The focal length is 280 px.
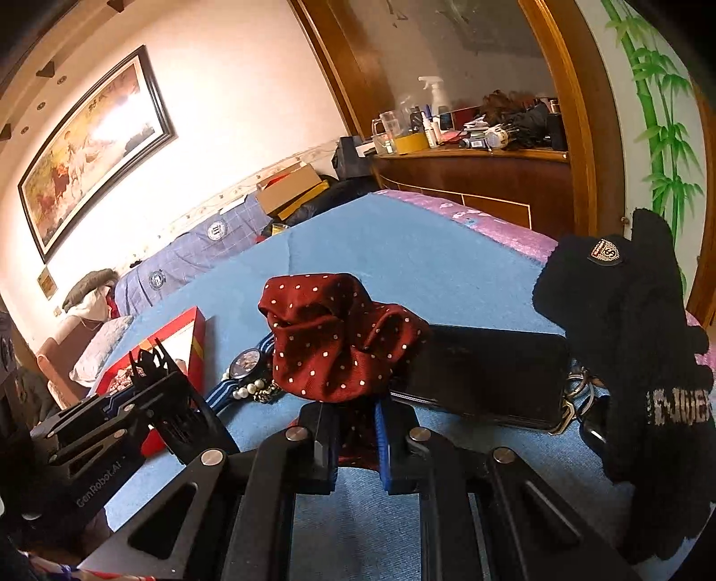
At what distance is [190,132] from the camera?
1.357 m

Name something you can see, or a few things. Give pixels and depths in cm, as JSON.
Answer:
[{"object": "dark red polka-dot scrunchie", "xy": [336, 335], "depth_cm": 9.9}, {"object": "black phone", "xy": [487, 371], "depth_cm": 16.4}]

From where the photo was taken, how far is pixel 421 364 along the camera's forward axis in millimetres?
194

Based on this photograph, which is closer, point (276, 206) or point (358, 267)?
point (358, 267)

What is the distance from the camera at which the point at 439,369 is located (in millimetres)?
184

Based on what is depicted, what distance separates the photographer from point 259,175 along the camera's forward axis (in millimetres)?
1642

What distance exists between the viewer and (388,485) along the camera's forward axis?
6.3 centimetres

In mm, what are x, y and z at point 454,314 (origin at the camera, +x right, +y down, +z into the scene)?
(93, 5, 239)

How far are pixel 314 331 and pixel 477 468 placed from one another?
7.1cm

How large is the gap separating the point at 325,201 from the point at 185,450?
4.334 feet

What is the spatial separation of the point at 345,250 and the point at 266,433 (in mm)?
320

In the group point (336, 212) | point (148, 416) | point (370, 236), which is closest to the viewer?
point (148, 416)

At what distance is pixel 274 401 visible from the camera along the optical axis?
22.7 cm

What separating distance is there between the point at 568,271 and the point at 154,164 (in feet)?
7.369

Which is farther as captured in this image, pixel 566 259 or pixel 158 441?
pixel 158 441

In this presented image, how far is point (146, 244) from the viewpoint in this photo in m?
1.636

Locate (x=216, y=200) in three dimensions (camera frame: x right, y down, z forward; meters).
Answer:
(-0.954, -0.763, 1.650)

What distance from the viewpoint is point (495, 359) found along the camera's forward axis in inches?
6.63
